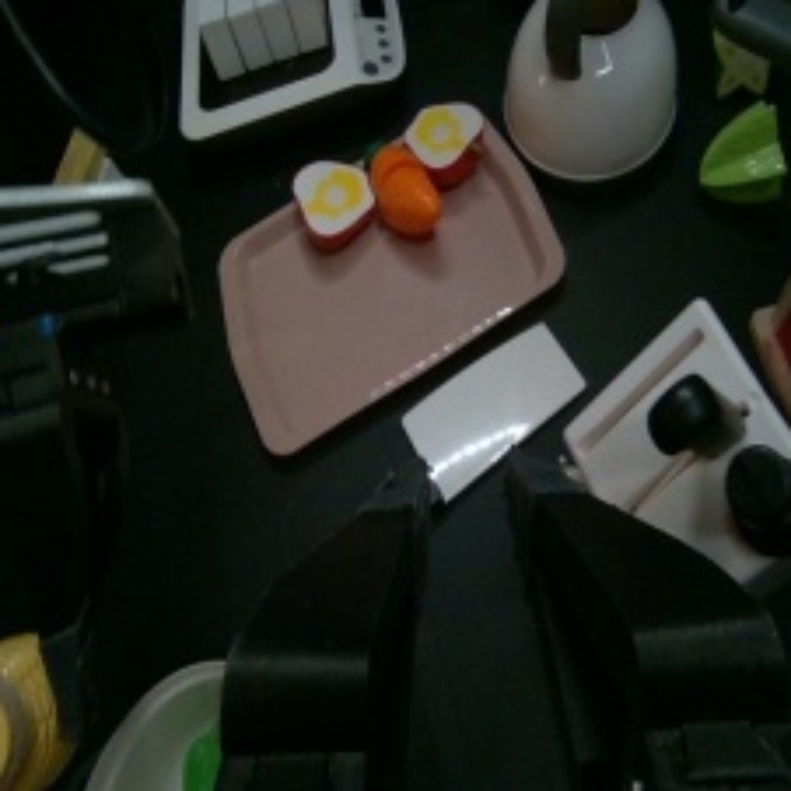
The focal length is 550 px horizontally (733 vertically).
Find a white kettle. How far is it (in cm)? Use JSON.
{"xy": [596, 68], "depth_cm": 35.1}
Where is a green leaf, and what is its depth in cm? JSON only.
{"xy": [743, 152], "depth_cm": 35.5}
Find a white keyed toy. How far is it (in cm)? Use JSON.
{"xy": [292, 40], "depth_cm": 45.8}
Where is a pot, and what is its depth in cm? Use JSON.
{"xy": [117, 757], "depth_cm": 24.8}
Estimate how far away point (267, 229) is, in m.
0.404
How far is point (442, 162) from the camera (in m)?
0.386
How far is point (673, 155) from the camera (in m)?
0.401
